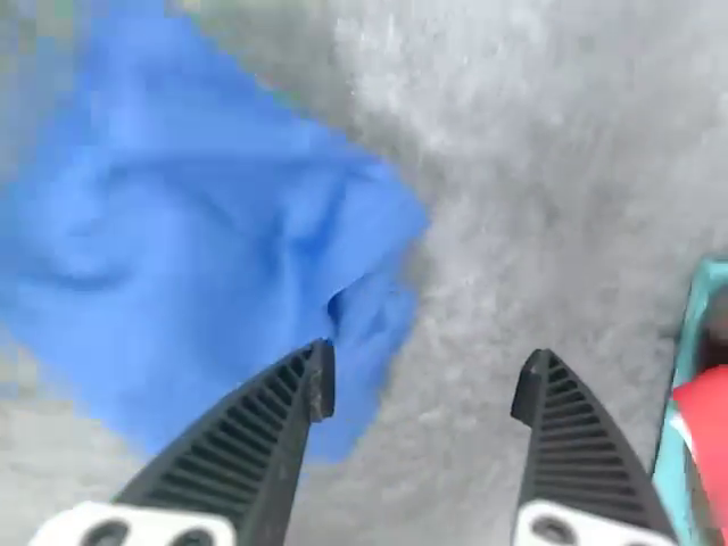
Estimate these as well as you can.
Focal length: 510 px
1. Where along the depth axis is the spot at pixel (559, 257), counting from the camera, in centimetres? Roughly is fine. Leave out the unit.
25
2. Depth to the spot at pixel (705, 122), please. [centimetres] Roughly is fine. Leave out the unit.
25
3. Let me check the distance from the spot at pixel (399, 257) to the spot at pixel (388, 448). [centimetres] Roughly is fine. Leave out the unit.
10
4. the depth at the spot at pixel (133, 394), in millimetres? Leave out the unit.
240
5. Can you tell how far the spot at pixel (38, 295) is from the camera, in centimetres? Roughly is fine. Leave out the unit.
23
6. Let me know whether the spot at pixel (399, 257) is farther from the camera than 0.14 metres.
yes
